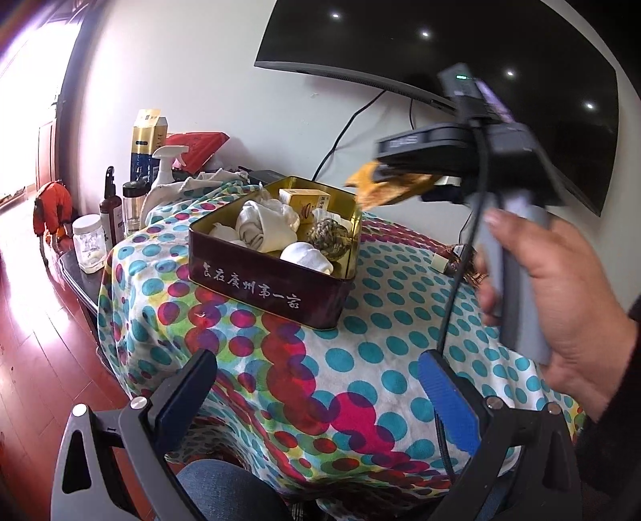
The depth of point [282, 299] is 205 millimetres.
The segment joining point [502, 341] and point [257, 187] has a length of 527 millimetres.
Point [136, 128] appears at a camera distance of 398 millimetres.
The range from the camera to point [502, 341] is 115 millimetres.
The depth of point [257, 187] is 516 millimetres.
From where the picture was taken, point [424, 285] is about 345 millimetres away.
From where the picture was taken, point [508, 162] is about 94 millimetres away.
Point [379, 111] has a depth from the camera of 475 millimetres.
